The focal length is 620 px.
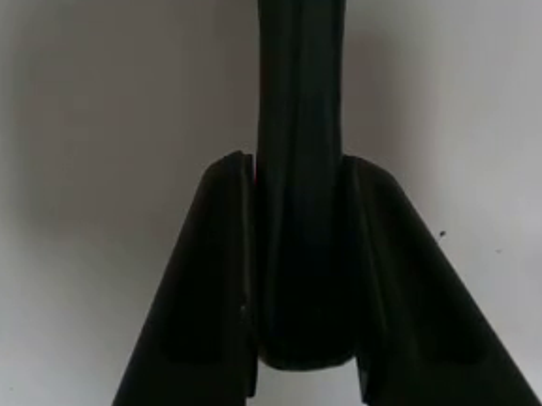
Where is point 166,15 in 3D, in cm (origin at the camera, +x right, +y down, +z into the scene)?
(-2.6, -4.7, 15.3)

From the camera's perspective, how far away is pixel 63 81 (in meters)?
0.154

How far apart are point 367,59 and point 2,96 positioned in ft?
0.301

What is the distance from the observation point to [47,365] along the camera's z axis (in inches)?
6.44

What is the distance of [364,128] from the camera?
0.159m

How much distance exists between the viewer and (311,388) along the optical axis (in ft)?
0.542

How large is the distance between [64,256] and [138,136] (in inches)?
1.46

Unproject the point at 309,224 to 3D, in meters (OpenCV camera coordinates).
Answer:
(0.007, 0.004, 0.112)

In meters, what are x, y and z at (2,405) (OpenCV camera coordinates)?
(-0.072, 0.054, 0.163)

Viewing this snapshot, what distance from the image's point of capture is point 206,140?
15.7 centimetres

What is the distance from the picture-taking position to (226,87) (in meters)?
0.155

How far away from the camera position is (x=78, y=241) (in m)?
0.160

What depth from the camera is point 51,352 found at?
16.3cm

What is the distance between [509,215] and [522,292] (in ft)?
0.077

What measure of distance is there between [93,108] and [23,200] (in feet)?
0.098

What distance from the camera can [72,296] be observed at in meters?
0.162

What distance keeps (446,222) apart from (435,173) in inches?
0.57
